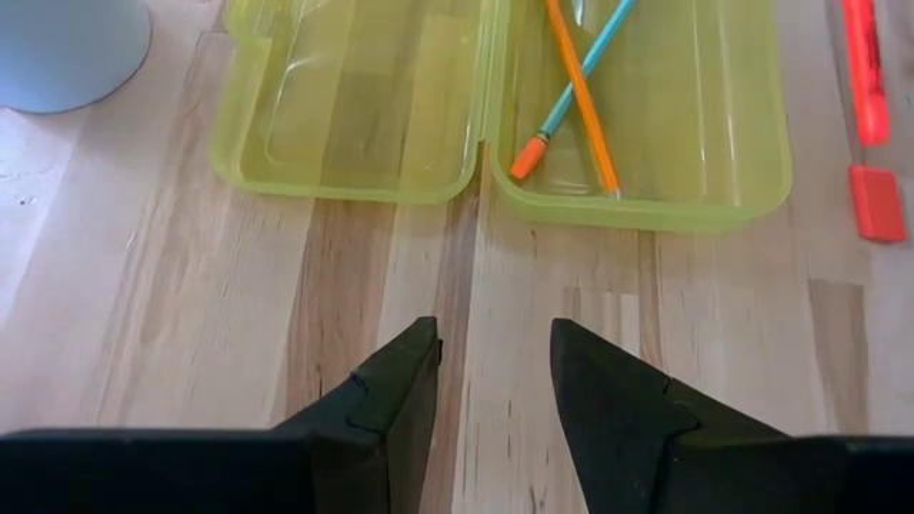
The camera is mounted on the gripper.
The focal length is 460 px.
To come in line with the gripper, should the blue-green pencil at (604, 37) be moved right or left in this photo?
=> Left
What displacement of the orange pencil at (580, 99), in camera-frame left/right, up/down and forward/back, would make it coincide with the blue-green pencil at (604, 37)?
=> 1.9cm right, 4.2cm up, 1.4cm forward
